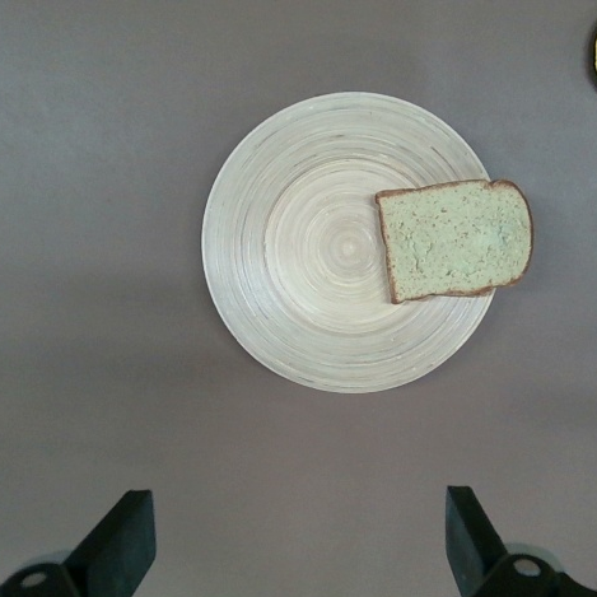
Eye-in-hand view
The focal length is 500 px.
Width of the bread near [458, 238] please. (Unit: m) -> Roughly 0.139 metres
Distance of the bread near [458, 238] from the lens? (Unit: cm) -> Roughly 47.9 centimetres
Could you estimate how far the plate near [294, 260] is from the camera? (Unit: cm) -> Roughly 52.7 centimetres
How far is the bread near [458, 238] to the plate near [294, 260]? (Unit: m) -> Roughly 0.171 metres
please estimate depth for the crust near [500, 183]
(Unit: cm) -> Roughly 45.5 centimetres
